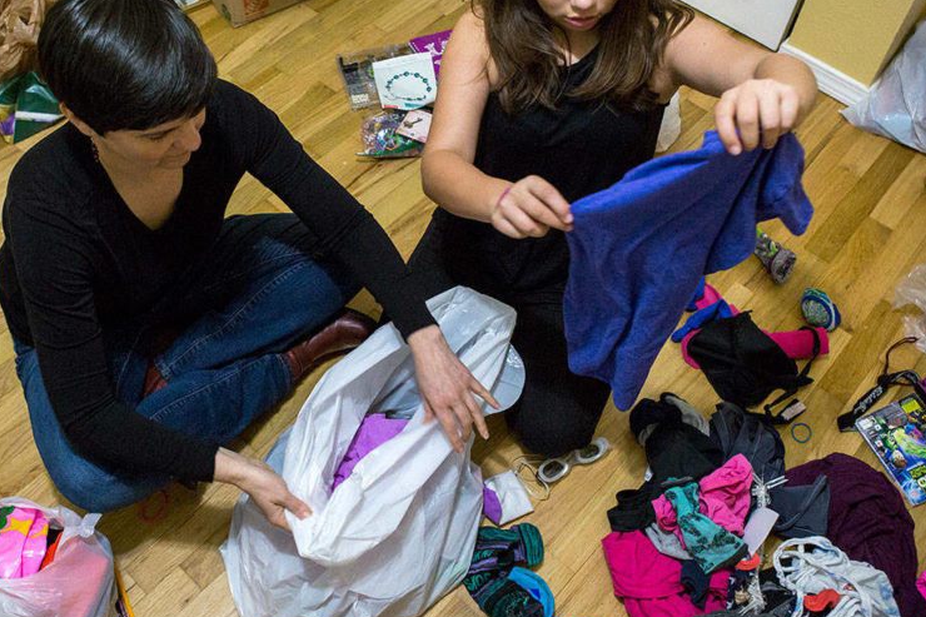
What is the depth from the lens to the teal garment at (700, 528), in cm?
136.2
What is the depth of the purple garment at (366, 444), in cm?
137.4
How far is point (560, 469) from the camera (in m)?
1.52
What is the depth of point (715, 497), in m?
1.41
